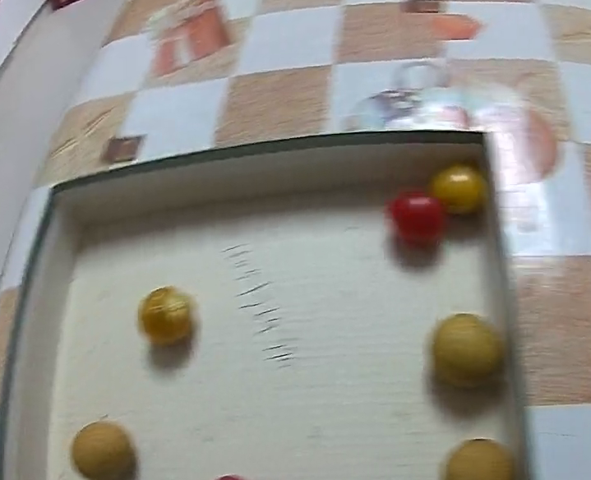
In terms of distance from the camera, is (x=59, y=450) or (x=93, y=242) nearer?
(x=59, y=450)

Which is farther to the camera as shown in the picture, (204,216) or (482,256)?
(204,216)

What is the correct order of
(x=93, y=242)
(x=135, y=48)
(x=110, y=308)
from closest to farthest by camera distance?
(x=110, y=308)
(x=93, y=242)
(x=135, y=48)

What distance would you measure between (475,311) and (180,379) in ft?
0.408

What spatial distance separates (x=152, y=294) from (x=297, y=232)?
0.068 metres

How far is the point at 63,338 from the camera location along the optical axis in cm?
23.3

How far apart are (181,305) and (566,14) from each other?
0.290 m

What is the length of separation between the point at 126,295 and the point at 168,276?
2.3cm

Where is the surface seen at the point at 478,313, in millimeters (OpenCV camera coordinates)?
(72, 28, 189)

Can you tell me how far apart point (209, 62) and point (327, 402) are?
0.763 ft

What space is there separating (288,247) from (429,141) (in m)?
0.074

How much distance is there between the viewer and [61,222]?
0.243 meters

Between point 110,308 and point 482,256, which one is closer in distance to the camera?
point 482,256

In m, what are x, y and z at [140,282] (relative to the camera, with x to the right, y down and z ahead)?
(-0.074, 0.016, 0.234)

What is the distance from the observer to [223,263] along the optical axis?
22.6 cm

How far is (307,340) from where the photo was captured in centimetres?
19.9

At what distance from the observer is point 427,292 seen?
198 millimetres

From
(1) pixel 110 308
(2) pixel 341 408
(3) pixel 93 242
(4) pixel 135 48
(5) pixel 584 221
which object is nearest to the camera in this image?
(2) pixel 341 408

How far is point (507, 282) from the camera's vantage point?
17.3 cm

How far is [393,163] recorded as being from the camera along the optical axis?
0.709ft

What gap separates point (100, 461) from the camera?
0.174m

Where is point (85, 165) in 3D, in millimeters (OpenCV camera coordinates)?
(-129, -50, 290)

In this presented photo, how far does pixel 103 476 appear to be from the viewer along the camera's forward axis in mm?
175
